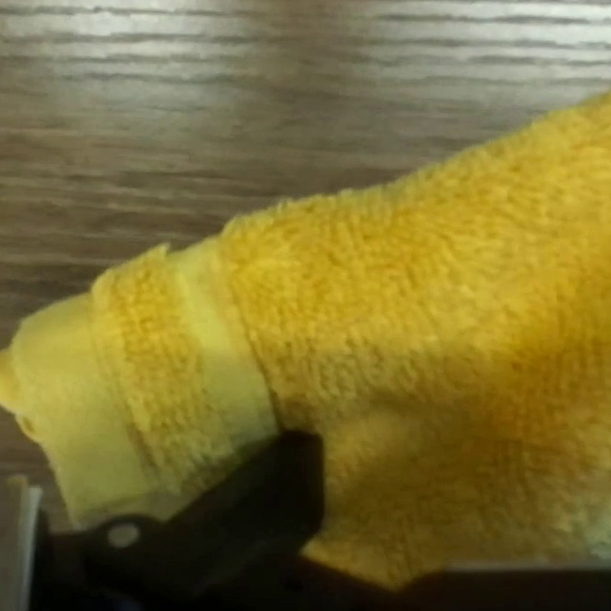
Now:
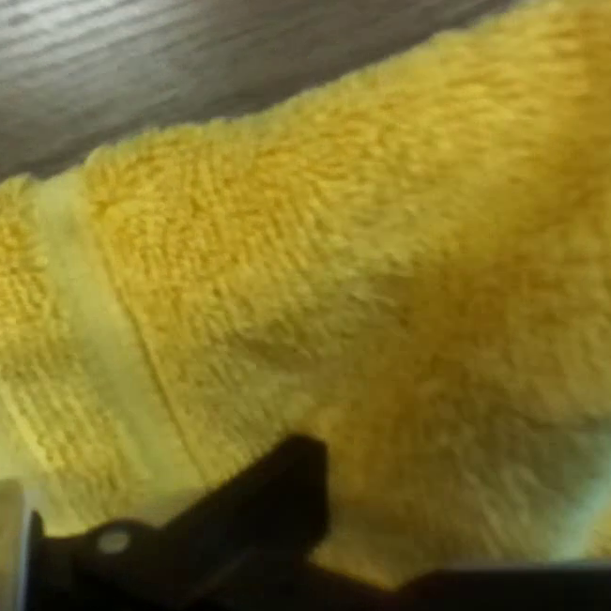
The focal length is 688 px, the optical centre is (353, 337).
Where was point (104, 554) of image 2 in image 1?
on the gripper
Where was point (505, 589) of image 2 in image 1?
on the gripper
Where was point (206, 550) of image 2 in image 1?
on the gripper
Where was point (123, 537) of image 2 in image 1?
on the gripper
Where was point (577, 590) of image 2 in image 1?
on the gripper
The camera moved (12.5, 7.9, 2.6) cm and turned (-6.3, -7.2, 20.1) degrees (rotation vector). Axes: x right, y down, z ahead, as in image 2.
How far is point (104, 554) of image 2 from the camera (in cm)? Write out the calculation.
Same point in image 1: it moves with the camera, so can't triangulate
Depth: about 9.6 cm
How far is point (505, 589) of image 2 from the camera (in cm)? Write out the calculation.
Same point in image 1: it moves with the camera, so can't triangulate
Depth: about 8.6 cm
